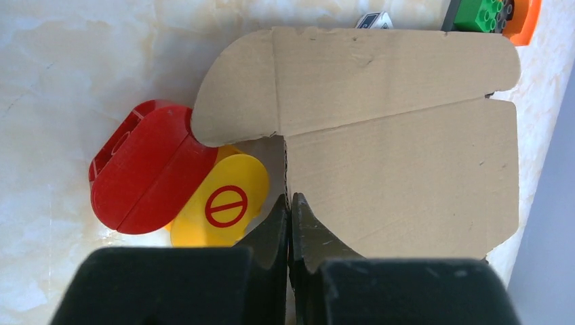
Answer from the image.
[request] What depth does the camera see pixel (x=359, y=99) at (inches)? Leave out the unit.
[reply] 7.6
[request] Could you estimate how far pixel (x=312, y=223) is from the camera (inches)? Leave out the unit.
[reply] 4.0
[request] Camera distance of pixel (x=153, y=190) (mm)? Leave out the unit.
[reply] 131
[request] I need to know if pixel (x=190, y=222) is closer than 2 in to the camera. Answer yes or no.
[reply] no
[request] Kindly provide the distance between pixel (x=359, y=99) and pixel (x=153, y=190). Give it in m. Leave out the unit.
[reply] 0.135
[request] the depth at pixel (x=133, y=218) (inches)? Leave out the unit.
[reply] 5.1
